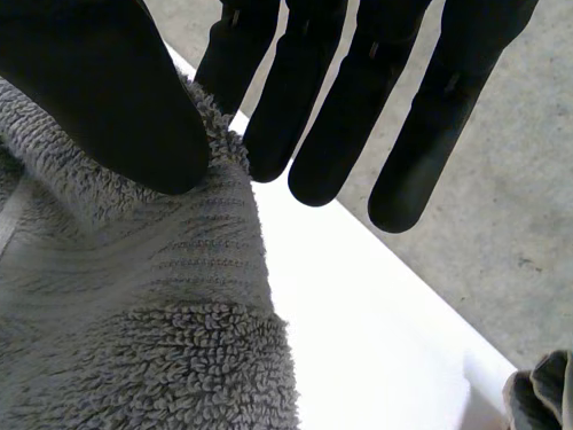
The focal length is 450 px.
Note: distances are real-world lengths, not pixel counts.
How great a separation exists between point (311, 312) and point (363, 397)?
0.235 ft

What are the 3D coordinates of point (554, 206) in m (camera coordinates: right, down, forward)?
(0.320, -0.010, 0.561)

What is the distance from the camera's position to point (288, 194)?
0.523 m

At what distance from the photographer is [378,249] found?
23.70 inches

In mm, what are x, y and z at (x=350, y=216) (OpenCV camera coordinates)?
(87, 2, 637)

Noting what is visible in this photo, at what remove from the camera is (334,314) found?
0.369 metres

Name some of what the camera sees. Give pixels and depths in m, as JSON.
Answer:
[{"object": "towel", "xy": [571, 427], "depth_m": 0.259}]

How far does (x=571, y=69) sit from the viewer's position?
0.532 metres

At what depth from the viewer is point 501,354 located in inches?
23.72

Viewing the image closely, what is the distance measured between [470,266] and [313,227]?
0.802ft

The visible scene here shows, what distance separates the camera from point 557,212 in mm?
560

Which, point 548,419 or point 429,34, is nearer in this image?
point 548,419

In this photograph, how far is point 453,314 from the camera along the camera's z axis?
23.57 inches

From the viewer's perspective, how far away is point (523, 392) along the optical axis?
0.328 metres

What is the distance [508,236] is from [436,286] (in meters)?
0.110

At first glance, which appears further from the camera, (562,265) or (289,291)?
(562,265)

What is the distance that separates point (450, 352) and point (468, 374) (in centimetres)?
2.7

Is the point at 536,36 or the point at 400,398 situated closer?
the point at 400,398
